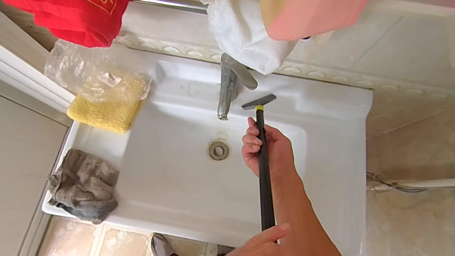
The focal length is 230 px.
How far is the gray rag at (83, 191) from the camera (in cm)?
56.9
